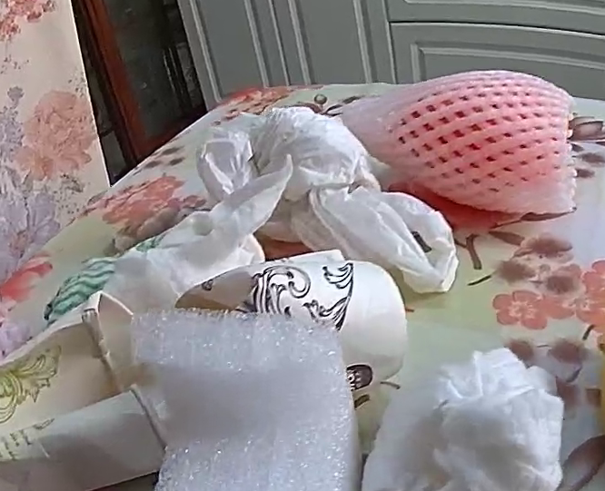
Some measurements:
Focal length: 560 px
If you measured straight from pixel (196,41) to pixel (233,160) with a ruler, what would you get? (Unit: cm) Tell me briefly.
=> Somewhere around 188.1 cm.
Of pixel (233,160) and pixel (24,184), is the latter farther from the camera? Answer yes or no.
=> Yes
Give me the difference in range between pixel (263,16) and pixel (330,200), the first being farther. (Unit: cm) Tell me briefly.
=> Roughly 155.0 cm farther from the camera.
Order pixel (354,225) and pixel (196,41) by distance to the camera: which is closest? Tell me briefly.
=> Should be pixel (354,225).
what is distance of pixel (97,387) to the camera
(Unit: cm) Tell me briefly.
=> Approximately 20.0 cm.
